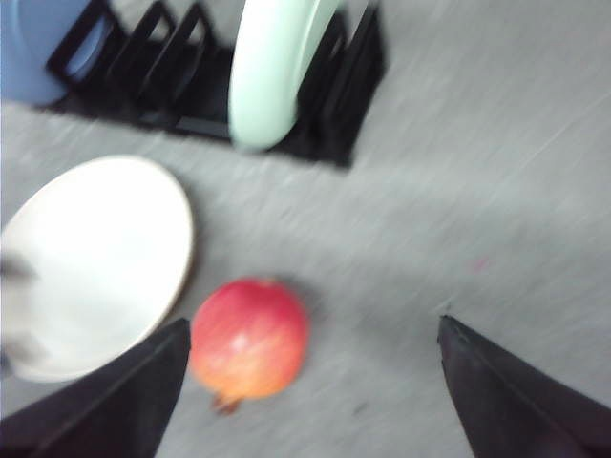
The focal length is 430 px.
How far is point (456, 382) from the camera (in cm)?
11.1
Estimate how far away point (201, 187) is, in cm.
40.8
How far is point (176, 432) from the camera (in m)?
0.32
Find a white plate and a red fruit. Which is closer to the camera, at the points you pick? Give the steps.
White plate: at (102, 236), depth ~ 41.0 cm
Red fruit: at (249, 329), depth ~ 26.4 cm
Depths: 26.4 < 41.0
Closer to the camera: red fruit
